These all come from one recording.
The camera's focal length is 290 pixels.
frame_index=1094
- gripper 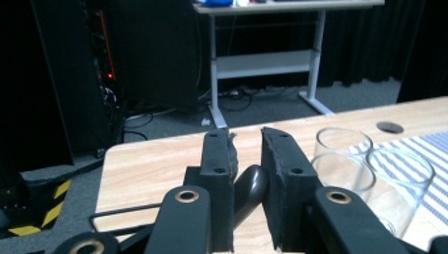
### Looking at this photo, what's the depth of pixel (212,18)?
Its depth is about 170.2 cm.

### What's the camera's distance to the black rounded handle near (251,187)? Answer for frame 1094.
I'd say 9.3 cm.

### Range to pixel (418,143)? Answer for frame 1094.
The depth is 52.3 cm.

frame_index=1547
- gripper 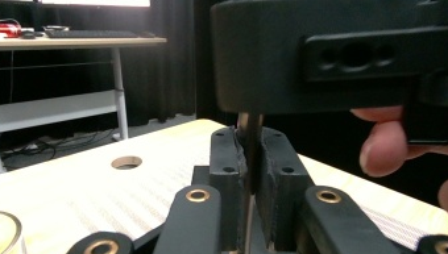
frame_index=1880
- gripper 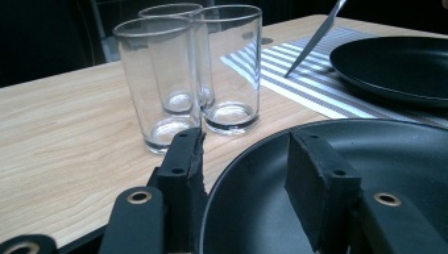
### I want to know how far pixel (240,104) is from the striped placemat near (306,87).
Around 13.6 cm.

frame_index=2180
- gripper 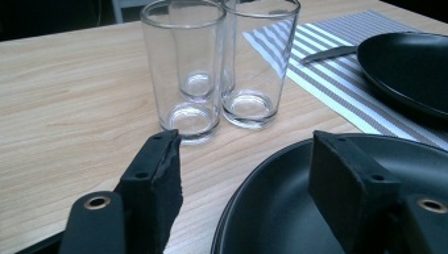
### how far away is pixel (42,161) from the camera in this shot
It's about 23.8 cm away.

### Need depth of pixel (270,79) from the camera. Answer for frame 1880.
I'd estimate 39.3 cm.

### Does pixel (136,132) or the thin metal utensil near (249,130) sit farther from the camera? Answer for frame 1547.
Pixel (136,132) is more distant.

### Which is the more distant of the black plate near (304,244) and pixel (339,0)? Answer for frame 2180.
Pixel (339,0) is further away.

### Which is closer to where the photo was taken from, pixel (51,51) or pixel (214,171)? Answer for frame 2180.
Pixel (214,171) is closer to the camera.

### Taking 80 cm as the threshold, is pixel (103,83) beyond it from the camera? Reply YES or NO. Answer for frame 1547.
YES

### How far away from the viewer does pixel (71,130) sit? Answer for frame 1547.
About 204.5 cm from the camera.

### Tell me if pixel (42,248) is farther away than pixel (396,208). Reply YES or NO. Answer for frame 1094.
YES

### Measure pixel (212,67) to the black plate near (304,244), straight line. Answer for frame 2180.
~14.0 cm

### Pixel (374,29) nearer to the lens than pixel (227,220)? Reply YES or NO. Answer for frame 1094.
NO

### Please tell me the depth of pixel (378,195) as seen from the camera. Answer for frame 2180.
Close to 7.0 cm.

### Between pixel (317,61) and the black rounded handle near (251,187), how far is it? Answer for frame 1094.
Around 209.0 cm.

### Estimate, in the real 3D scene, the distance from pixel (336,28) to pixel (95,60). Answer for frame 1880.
About 157.8 cm apart.

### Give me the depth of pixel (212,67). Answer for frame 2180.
Roughly 22.0 cm.

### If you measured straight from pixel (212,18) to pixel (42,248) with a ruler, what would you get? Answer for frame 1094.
Looks like 141.8 cm.

